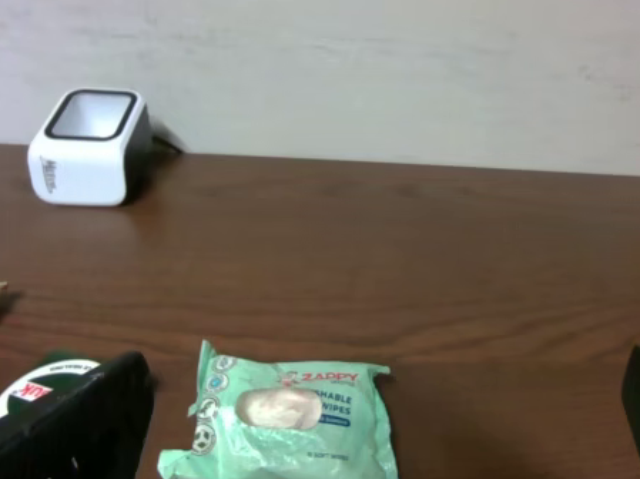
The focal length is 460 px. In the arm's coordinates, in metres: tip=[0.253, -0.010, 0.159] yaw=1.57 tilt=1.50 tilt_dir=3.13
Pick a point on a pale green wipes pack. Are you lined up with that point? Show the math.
Pale green wipes pack: pixel (294, 426)
Going straight down, the gripper lands: below the picture
Error right in the picture ≈ -0.036 m
Error up in the picture ≈ 0.089 m
Picture right, in the arm's axes = (cos(yaw), sin(yaw)) = (cos(1.57), sin(1.57)) = (0.001, 1.000)
Picture up, in the arm's axes = (-sin(yaw), cos(yaw)) = (-1.000, 0.001)
Move = error right × picture right + error up × picture up = -0.036 × (0.001, 1.000) + 0.089 × (-1.000, 0.001) = (-0.089, -0.036) m
New position = tip + move = (0.253, -0.010) + (-0.089, -0.036) = (0.164, -0.046) m
Length of the move = √((-0.089)² + (-0.036)²) = 0.096 m
Lined up (within 0.02 m)? 0.096 ≥ 0.02, so no
